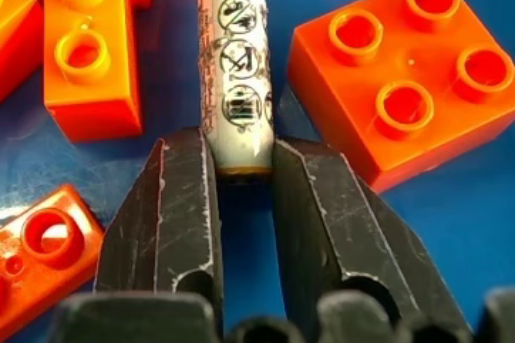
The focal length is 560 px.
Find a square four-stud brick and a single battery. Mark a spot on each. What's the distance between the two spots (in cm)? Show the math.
Square four-stud brick: pixel (407, 77), depth ~ 9.5 cm
Single battery: pixel (232, 74), depth ~ 10.5 cm
Difference in the image plane ~ 2.9 cm
Depth difference = 10.5 - 9.5 = 1.0 cm
Total distance = sqrt(difference in the image plane**2 + depth difference**2) = sqrt(2.9**2 + 1.0**2) = 3.1 cm
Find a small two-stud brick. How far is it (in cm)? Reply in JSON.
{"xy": [10, 268], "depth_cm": 9.5}
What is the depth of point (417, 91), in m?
0.090
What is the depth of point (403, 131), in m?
0.087
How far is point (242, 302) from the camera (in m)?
0.103
